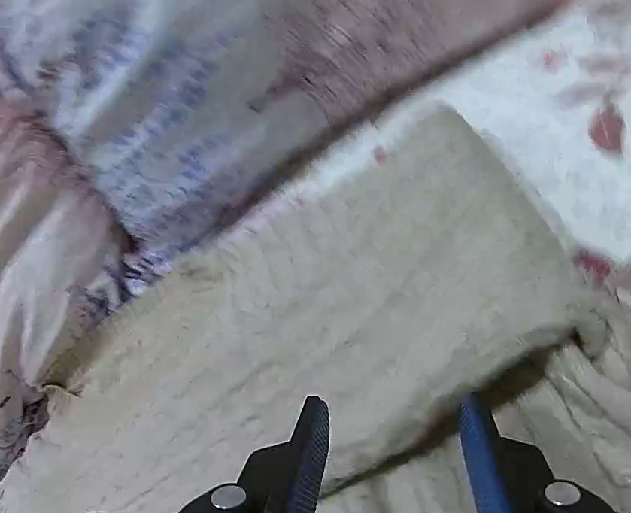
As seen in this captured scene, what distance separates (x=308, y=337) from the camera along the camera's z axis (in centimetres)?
21.1

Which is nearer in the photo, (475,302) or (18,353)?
(475,302)

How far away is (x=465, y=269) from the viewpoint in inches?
6.46

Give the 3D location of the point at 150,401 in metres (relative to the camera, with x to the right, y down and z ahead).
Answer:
(-0.104, 0.086, 0.264)

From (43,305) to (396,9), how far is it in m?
0.323

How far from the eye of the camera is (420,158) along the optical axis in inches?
8.42

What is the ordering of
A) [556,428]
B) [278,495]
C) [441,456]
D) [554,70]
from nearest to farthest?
[278,495] < [556,428] < [441,456] < [554,70]

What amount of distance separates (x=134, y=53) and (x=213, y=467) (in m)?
0.244

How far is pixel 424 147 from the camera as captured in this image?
214 mm

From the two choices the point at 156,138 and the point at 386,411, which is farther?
the point at 156,138

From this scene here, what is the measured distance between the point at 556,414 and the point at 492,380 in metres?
0.025

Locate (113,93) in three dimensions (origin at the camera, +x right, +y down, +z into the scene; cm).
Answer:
(-13.7, -10.8, 27.5)

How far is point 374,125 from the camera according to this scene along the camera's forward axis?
0.996 ft

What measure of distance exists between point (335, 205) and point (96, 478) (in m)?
0.233

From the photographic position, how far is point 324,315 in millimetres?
213

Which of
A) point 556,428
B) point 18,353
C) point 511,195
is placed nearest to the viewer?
point 556,428

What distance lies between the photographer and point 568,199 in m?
0.177

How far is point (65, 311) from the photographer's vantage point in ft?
1.041

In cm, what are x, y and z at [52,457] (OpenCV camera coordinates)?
(-22.3, 15.5, 30.9)

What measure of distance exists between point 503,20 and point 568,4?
0.061m

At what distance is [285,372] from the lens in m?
0.208

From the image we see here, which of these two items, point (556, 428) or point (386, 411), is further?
point (386, 411)

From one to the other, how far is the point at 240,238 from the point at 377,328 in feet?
0.484
